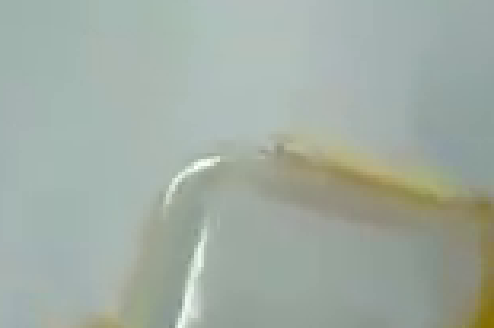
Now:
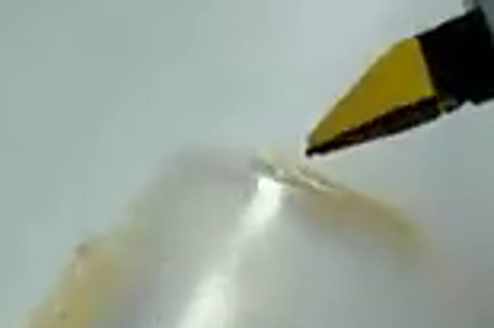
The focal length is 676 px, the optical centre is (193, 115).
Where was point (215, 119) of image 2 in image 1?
[204, 43]
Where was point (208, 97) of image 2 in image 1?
[191, 15]
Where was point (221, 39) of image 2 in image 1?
out of view
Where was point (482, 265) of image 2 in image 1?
out of view
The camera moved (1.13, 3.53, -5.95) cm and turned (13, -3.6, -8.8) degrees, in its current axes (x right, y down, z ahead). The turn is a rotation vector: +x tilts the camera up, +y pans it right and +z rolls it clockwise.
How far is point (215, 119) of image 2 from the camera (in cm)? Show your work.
In image 1: (204, 43)
Lens distortion: small
Without the rotation = (204, 43) rotated by (-13, 3.6, 8.8) degrees = (246, 202)
Parallax in y = 202 - 119 = 83 px
Pixels from centre = 202 - 115 = 87 px
Depth = (focal length * move down - pixels from centre * move ahead) / parallax = (676 * 3.53 - 87 * (-5.95)) / 83 = (2386.28 - (-517.65)) / 83 = 2903.93 / 83 = 35.0 cm
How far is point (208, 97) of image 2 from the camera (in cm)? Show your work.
In image 1: (191, 15)
Lens distortion: small
Without the rotation = (191, 15) rotated by (-13, 3.6, 8.8) degrees = (237, 173)
Parallax in y = 173 - 97 = 76 px
Pixels from centre = 173 - 115 = 58 px
Depth = (focal length * move down - pixels from centre * move ahead) / parallax = (676 * 3.53 - 58 * (-5.95)) / 76 = (2386.28 - (-345.1)) / 76 = 2731.38 / 76 = 35.9 cm
